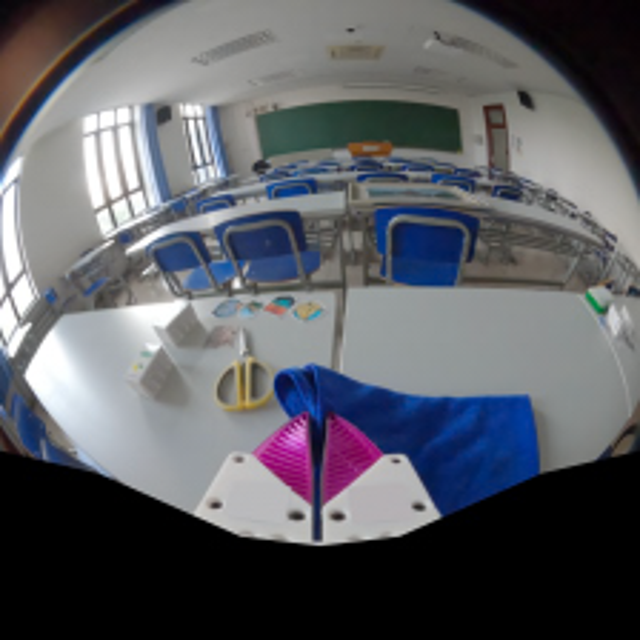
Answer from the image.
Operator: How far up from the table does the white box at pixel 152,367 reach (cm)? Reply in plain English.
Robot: I'd say 4.7 centimetres.
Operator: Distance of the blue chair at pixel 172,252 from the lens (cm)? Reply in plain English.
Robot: Roughly 101.2 centimetres.
